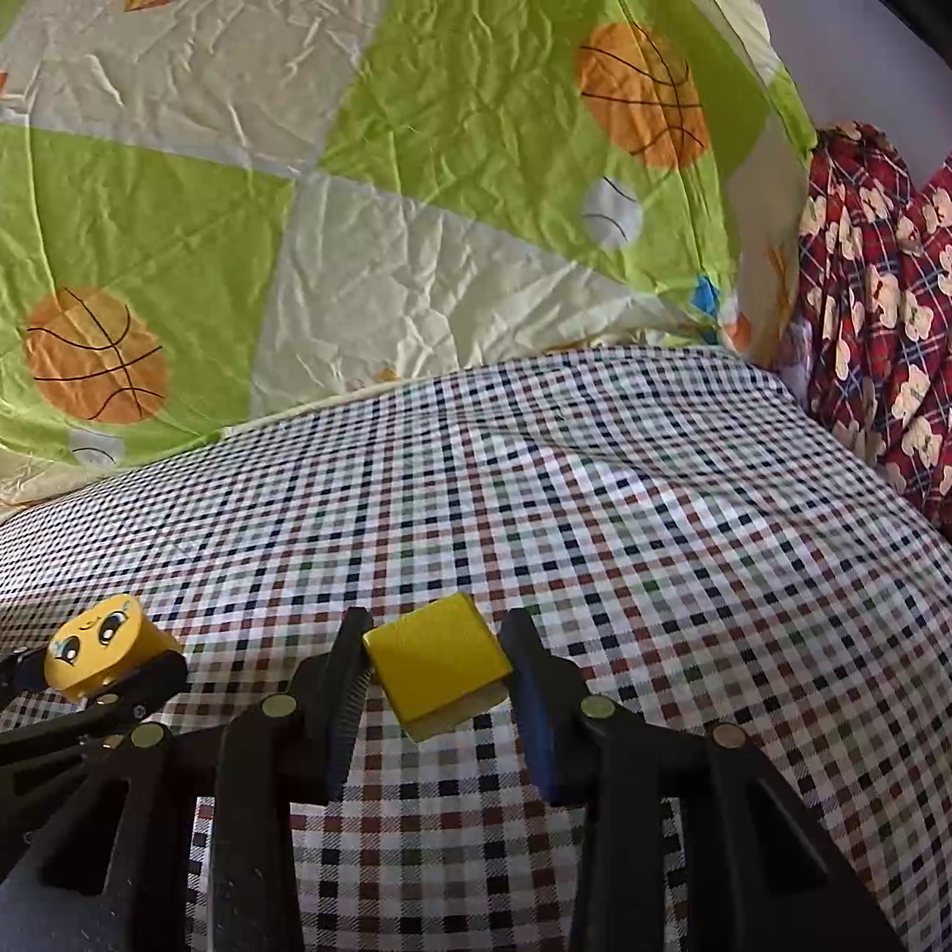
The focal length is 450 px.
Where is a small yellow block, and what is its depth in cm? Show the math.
Location: (439, 663)
Endpoints: (385, 691), (496, 640)
Size in the image = √((496 − 385)² + (691 − 640)²) = 122 px
Actual size ≈ 2.8 cm
Depth = focal length × actual size ÷ size in the image = 450 × 2.8 ÷ 122 = 10.3 cm
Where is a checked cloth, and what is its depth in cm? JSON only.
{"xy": [687, 537], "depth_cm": 19.9}
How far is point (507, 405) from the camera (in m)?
0.335
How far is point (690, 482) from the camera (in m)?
0.226
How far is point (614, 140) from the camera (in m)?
0.267
